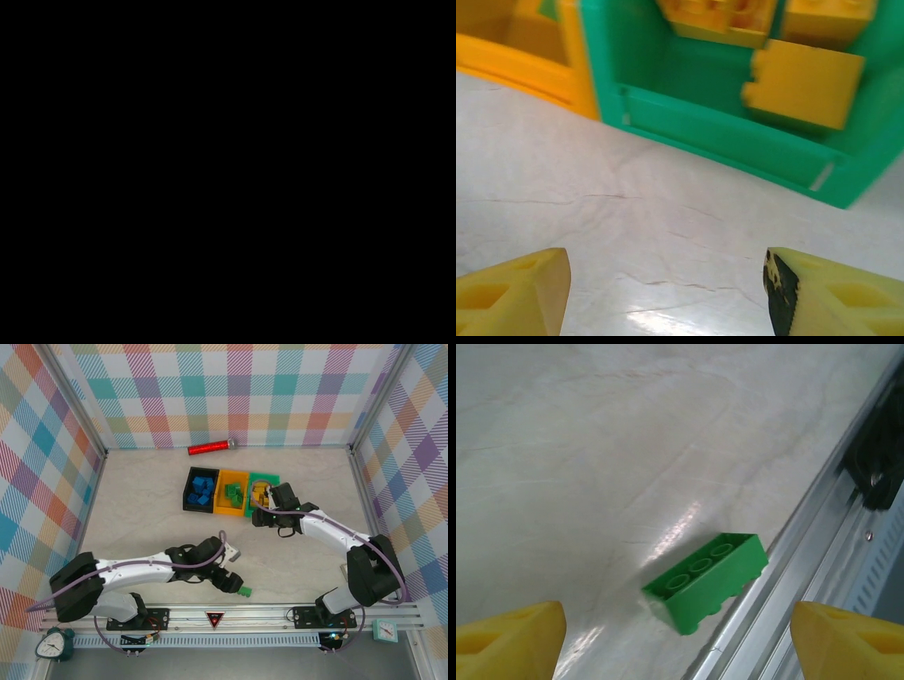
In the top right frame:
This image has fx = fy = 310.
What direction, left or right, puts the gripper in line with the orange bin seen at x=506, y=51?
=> left
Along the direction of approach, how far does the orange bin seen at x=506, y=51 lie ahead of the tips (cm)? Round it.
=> 11
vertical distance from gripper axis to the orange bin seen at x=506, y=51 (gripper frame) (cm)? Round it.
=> 4 up
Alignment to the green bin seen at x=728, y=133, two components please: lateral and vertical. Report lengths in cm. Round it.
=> 3 right / 2 up
